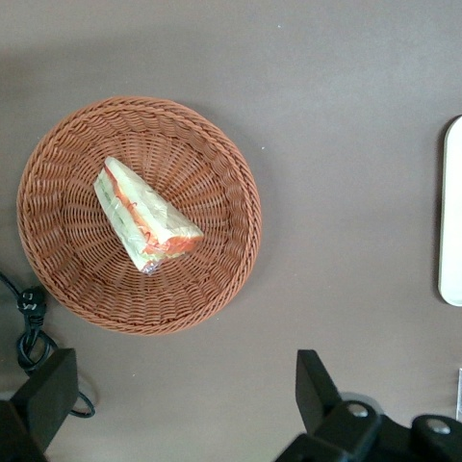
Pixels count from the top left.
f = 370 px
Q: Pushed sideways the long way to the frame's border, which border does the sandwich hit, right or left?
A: Right
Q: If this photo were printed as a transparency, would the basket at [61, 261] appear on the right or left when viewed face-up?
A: Left
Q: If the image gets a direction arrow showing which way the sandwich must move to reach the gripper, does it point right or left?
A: Right
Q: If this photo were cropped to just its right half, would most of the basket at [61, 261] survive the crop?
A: No
